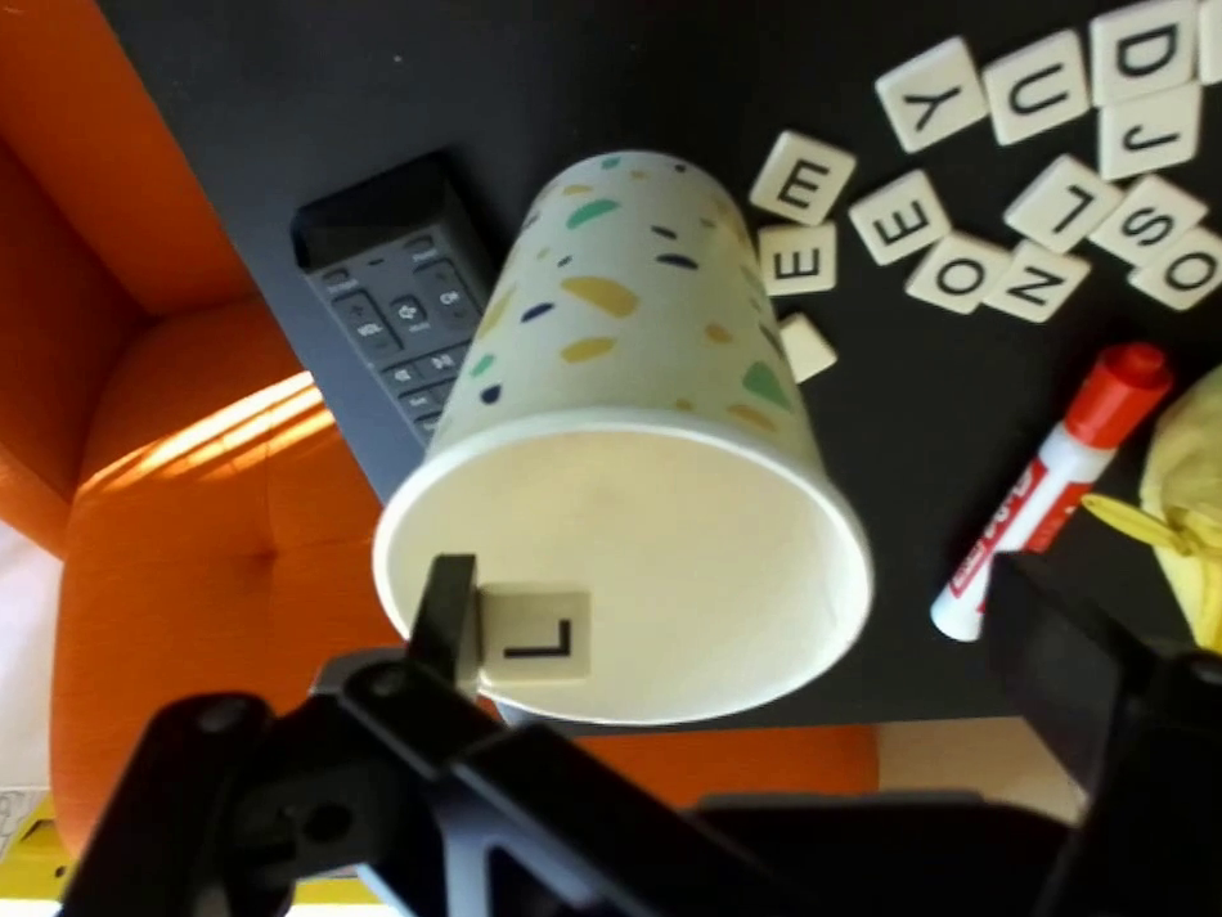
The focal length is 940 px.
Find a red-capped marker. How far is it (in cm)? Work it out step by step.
Location: (1127, 383)
Endpoints: (1025, 471), (1074, 508)
Apparent size = sqrt((1074 - 1025)**2 + (508 - 471)**2) = 61 px
Actual size ~ 1.7 cm
Depth = focal length * actual size / apparent size = 940 * 1.7 / 61 = 26.2 cm
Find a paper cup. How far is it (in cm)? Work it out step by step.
Location: (636, 525)
Endpoints: (505, 266), (681, 721)
Apparent size = sqrt((681 - 505)**2 + (721 - 266)**2) = 488 px
Actual size ~ 10.0 cm
Depth = focal length * actual size / apparent size = 940 * 10.0 / 488 = 19.3 cm
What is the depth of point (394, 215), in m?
0.23
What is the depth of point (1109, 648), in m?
0.13
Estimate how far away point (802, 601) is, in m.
0.17
